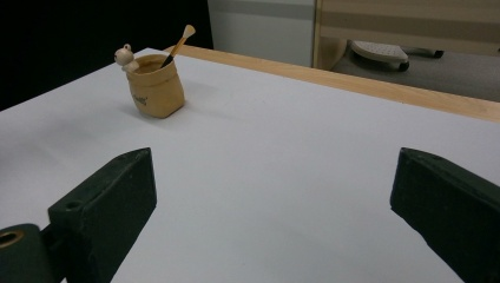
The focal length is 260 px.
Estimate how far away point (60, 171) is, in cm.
32.8
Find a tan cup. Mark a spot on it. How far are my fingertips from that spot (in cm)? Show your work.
Where the fingertips would meet: pixel (269, 156), depth ≈ 11.2 cm
Tan cup: pixel (157, 91), depth ≈ 37.6 cm
Forward = object depth - fingertip depth = 37.6 - 11.2 = 26.4 cm
Right of the fingertips ≈ -14.4 cm
Down from the fingertips ≈ -8.0 cm
Distance = √(forward² + right² + down²) = √(26.4² + (-14.4)² + (-8.0)²) = 31.1 cm
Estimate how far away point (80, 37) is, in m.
0.997
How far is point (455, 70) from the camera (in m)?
1.645
